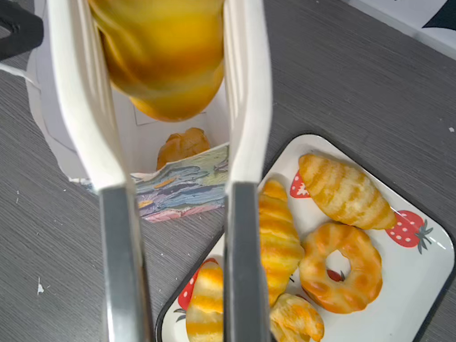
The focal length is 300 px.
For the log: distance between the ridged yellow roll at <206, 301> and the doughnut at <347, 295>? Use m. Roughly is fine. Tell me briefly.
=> As the crow flies, the ridged yellow roll at <206, 301> to the doughnut at <347, 295> is 0.18m.
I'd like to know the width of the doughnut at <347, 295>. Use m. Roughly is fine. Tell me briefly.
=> The width across the doughnut at <347, 295> works out to 0.10m.
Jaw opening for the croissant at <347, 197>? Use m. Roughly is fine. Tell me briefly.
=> To fit around the croissant at <347, 197>, the fingers should spread 0.07m.
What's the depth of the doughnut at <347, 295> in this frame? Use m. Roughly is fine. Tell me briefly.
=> Seen from the camera, the doughnut at <347, 295> lies at a depth of 0.38m.
